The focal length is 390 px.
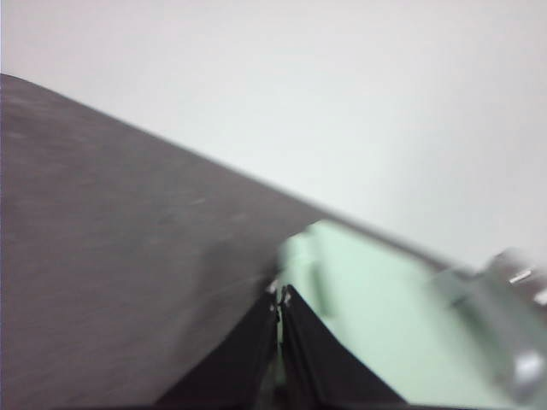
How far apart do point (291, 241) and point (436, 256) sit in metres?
0.539

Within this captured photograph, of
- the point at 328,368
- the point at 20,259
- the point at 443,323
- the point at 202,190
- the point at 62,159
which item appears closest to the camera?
the point at 328,368

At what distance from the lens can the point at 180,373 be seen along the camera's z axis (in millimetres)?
285

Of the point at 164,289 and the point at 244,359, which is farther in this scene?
the point at 164,289

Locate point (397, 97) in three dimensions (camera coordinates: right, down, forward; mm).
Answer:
(213, -196, 708)

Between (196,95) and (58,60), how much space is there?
22.0 cm

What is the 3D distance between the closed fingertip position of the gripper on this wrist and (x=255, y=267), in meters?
0.342

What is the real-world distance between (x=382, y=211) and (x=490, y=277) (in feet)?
1.322

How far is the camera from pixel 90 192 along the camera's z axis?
0.434 meters

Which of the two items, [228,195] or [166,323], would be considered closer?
[166,323]

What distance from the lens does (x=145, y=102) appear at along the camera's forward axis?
2.192 feet

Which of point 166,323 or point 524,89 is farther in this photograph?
point 524,89

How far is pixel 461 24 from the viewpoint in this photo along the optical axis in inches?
26.19

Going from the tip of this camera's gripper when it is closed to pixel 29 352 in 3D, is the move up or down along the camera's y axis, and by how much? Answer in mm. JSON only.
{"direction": "down", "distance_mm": 63}

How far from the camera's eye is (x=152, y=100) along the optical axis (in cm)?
66.8

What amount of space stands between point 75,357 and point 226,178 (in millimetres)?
442

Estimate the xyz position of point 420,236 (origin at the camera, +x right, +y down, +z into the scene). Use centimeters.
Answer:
(30.0, 6.6, 83.3)

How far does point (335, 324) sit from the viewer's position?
28.3cm

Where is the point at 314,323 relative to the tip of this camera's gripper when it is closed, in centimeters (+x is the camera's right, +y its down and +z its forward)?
(0.7, -0.1, -3.0)

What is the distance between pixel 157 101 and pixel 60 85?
0.155 m

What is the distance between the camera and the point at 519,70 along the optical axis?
2.310ft

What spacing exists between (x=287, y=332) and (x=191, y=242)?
1.186 feet

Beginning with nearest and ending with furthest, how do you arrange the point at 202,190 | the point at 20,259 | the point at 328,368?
the point at 328,368 < the point at 20,259 < the point at 202,190

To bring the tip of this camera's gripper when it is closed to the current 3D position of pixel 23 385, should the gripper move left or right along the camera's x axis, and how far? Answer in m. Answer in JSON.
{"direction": "left", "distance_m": 0.151}

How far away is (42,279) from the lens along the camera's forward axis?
0.299 meters

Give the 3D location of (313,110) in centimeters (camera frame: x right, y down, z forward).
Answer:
(6.0, -17.2, 70.4)

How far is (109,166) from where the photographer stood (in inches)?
20.11
